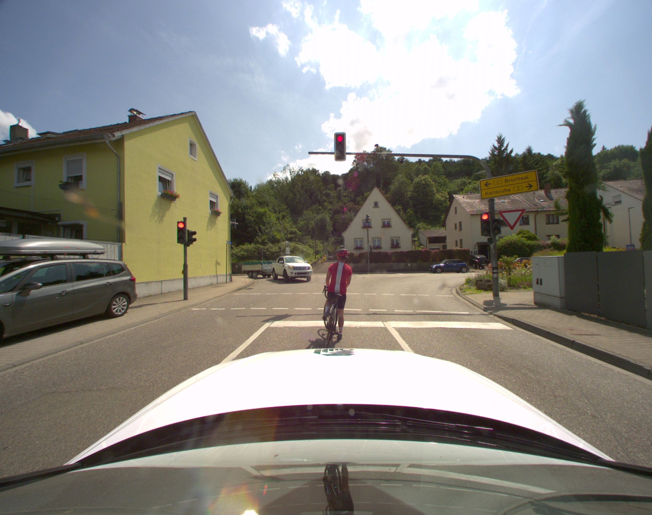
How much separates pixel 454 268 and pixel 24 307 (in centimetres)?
2718

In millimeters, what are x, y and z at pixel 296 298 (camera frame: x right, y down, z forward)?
(-1312, 1612, 9409)

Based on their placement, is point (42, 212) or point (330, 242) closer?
point (42, 212)

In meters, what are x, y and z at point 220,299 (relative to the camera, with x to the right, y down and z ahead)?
(-4.57, 1.76, 10.10)

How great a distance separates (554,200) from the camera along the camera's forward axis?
7761mm

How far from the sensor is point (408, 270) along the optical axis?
2887 centimetres

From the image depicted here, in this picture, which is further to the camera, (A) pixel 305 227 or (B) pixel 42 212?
(A) pixel 305 227

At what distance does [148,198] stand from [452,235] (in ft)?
136

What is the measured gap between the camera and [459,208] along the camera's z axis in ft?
123

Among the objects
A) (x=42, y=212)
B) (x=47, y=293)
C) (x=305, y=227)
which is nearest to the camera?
(x=47, y=293)

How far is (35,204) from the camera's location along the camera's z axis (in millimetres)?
10338

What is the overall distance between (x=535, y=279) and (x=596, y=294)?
1.92m

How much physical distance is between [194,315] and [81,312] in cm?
243

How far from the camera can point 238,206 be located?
42330mm

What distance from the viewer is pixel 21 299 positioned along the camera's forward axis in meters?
4.71

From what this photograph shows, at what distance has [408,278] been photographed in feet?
57.8

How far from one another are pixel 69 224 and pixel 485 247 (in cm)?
3959

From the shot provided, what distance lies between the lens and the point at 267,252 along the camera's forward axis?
33295 millimetres

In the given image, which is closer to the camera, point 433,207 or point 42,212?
point 42,212

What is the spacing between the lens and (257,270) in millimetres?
22056

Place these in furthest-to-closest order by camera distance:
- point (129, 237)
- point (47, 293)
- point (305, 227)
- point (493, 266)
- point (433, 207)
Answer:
point (433, 207)
point (305, 227)
point (493, 266)
point (129, 237)
point (47, 293)

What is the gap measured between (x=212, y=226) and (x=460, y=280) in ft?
53.7

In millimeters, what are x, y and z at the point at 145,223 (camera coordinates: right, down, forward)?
(-7837, -1373, 10353)
